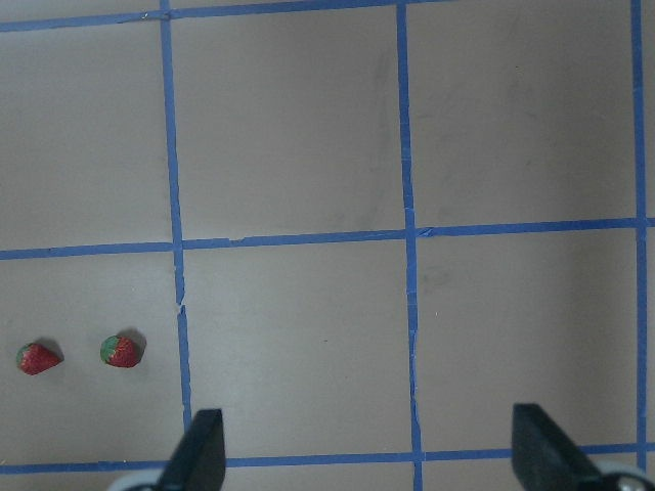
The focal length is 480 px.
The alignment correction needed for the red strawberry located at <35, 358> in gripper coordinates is 314 millimeters to the left and 89 millimeters down.
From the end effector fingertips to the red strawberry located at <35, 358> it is 450 millimeters.
